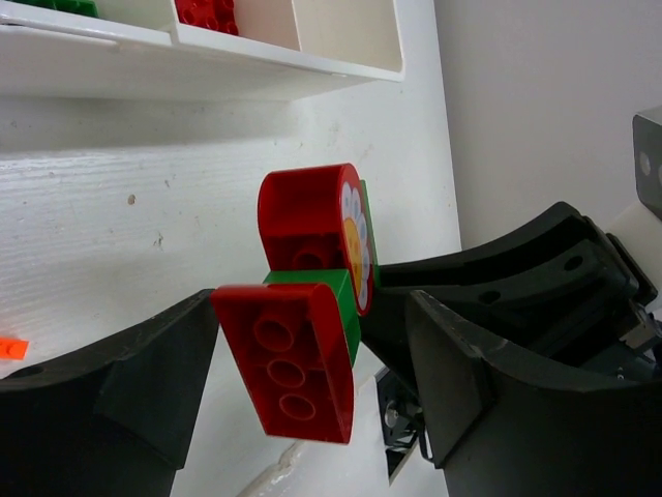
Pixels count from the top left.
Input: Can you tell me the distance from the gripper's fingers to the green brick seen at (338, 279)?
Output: 1.6 centimeters.
